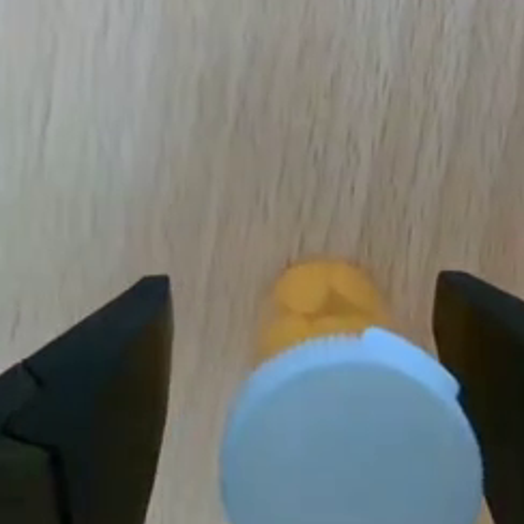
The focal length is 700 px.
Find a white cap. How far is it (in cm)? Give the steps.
Location: (348, 439)
Edges: (222, 446), (475, 446)
Span in pixels = 475 - 222 = 253 px
Physical span ≈ 2.7 cm
Depth = focal length * physical span / span in pixels = 700 * 2.7 / 253 = 7.5 cm
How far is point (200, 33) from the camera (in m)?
0.126
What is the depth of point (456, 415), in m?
0.073
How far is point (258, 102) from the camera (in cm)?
12.7
